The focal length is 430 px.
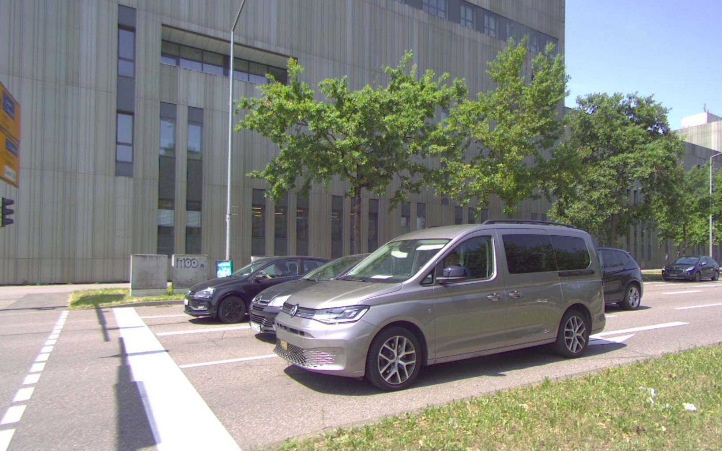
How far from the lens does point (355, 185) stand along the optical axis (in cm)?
1902

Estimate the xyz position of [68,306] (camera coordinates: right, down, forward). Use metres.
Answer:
(-8.45, 2.24, 12.30)

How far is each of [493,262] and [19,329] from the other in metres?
8.95

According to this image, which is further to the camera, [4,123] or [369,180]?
[369,180]

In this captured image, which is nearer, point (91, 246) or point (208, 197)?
point (91, 246)

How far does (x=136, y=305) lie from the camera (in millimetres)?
12685

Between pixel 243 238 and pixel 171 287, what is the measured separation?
8.45 meters

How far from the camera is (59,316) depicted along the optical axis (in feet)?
33.3

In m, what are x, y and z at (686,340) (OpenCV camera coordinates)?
(4.60, 1.57, 6.19)

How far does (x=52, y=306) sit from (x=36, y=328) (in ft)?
14.3

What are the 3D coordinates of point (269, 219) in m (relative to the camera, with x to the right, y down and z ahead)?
(-5.09, -0.28, 24.07)

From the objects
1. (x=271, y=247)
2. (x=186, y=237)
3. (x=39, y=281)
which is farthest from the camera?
(x=271, y=247)

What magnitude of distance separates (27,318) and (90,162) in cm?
1187

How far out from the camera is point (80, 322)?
29.6 feet

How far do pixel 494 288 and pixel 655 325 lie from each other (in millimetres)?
5124

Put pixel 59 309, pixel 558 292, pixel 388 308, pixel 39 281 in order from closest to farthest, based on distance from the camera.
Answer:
pixel 388 308
pixel 558 292
pixel 59 309
pixel 39 281

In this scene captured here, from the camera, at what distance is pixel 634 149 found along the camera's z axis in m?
26.5

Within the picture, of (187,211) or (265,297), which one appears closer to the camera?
(265,297)

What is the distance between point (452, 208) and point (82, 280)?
896 inches

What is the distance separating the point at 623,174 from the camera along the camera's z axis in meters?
30.0

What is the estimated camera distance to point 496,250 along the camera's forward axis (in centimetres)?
540

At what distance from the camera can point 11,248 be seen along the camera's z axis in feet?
59.0

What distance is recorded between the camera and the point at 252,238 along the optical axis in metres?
23.6
